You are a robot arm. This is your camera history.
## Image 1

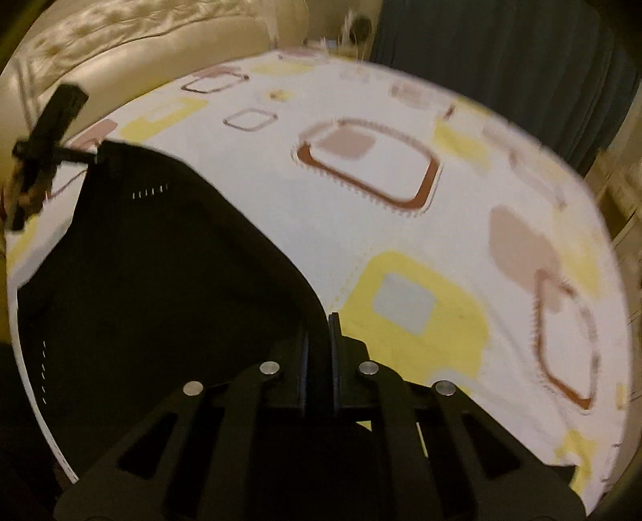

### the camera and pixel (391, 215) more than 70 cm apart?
no

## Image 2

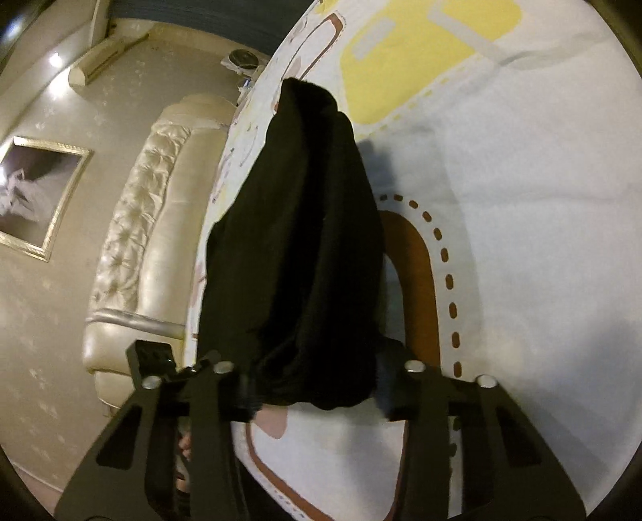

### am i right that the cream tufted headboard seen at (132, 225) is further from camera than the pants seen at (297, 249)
yes

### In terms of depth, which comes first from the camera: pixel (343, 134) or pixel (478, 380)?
pixel (478, 380)

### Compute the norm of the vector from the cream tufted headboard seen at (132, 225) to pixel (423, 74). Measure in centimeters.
135.0 cm

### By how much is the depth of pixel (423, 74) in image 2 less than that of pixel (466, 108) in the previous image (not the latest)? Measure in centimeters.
44.4 cm

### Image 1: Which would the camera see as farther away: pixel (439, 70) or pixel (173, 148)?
pixel (439, 70)

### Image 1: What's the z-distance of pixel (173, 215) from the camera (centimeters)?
18.6 cm

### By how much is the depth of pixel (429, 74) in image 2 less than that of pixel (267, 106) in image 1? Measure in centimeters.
34.2 cm

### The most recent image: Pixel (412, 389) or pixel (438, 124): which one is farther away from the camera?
pixel (438, 124)

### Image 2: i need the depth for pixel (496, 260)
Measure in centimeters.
7.1 cm

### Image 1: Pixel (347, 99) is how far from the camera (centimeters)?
47.8 cm

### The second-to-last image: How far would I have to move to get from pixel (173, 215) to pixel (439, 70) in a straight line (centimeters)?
237.8 cm

